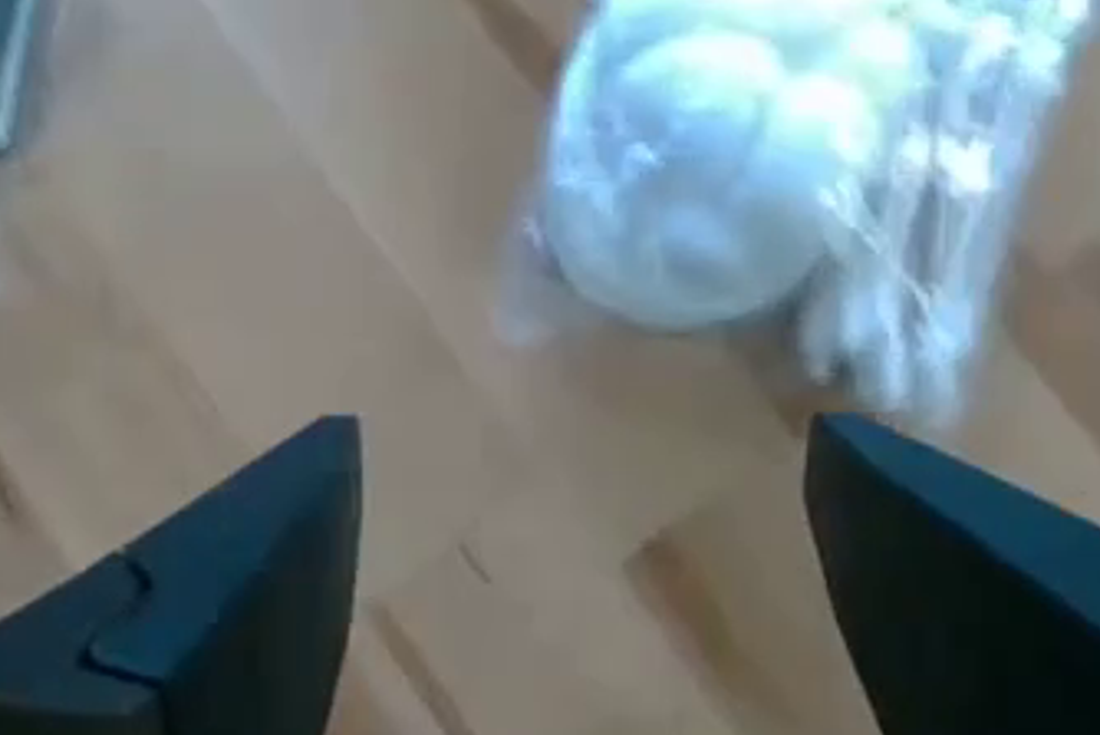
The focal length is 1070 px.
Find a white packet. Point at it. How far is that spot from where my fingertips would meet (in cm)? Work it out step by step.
Where the fingertips would meet: pixel (605, 445), depth ≈ 10.9 cm
White packet: pixel (795, 169), depth ≈ 18.2 cm
Ahead = object depth − fingertip depth = 18.2 − 10.9 = 7.3 cm
Right of the fingertips ≈ 3.9 cm
Down from the fingertips ≈ -3.5 cm
Total distance = √(ahead² + right² + down²) = √(7.3² + 3.9² + (-3.5)²) = 9.0 cm
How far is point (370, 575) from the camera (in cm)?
20.9
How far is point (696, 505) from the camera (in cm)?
20.3
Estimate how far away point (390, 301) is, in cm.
21.1
